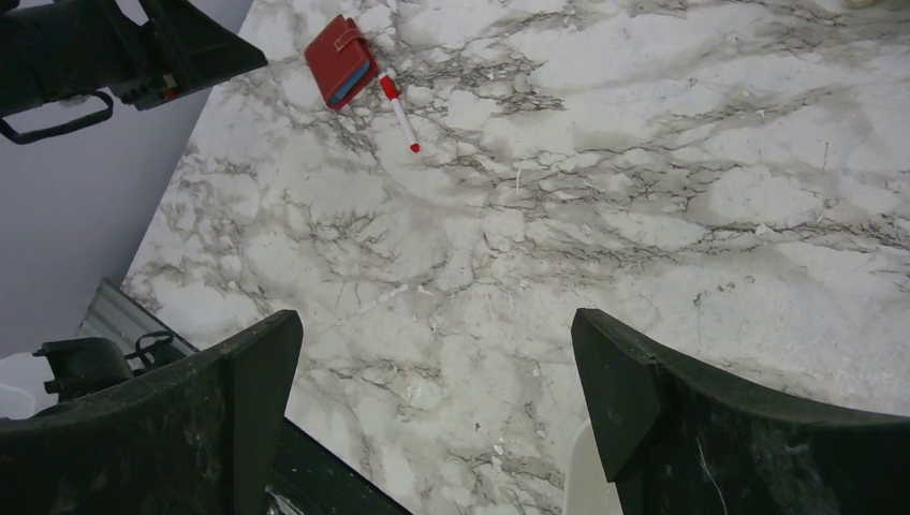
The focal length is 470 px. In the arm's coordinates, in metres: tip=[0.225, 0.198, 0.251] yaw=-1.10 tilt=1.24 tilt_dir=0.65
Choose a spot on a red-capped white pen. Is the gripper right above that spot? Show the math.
Red-capped white pen: pixel (390, 90)
Where the gripper would land: (589, 373)
Gap right in the image ≈ -0.180 m
Gap up in the image ≈ 0.306 m
Image right, in the arm's axes = (cos(yaw), sin(yaw)) = (cos(-1.10), sin(-1.10)) = (0.454, -0.891)
Image up, in the arm's axes = (-sin(yaw), cos(yaw)) = (0.891, 0.454)
Move = gap right × image right + gap up × image up = -0.180 × (0.454, -0.891) + 0.306 × (0.891, 0.454) = (0.191, 0.299) m
Target = tip + move = (0.225, 0.198) + (0.191, 0.299) = (0.416, 0.497) m
Length of the move = √(0.191² + 0.299²) = 0.355 m
Lined up (within 0.02 m)? 0.355 ≥ 0.02, so no
